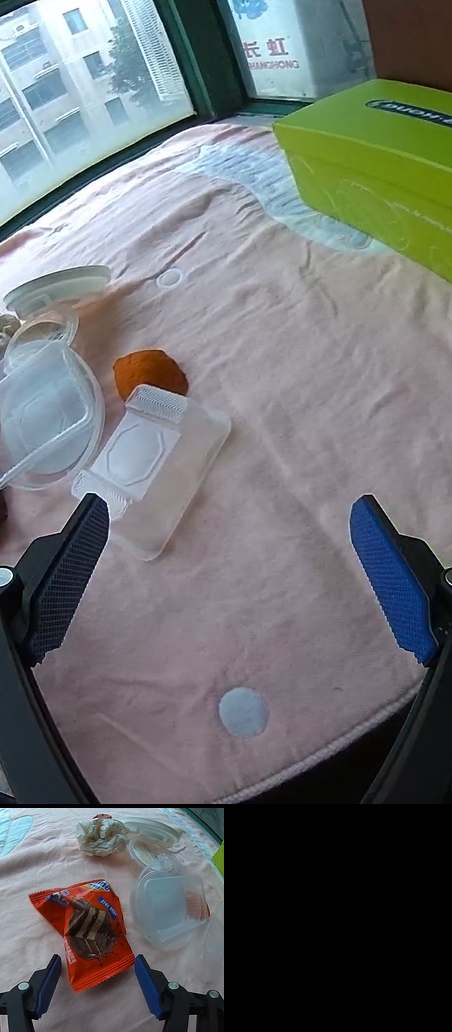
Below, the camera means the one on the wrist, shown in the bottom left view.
depth reading for the orange snack wrapper located at (91, 929): 109mm
the white lid located at (150, 830) camera depth: 161mm
est. distance point (0, 972) to the white lid located at (150, 830): 231mm
point (173, 998) observed depth: 68mm
